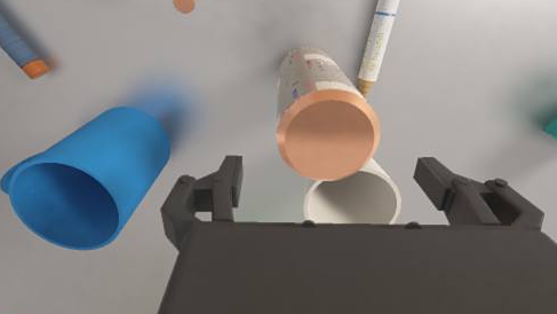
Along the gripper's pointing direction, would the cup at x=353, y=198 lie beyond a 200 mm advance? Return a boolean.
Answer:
False
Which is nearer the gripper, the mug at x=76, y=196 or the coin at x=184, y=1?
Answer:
coin
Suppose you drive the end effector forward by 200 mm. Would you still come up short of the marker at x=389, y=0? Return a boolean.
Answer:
False
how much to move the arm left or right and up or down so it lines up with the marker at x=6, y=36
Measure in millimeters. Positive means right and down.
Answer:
-262, -46
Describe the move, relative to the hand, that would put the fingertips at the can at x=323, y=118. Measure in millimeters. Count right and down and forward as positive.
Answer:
-4, -25, 4
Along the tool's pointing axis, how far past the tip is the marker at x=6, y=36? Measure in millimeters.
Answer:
130
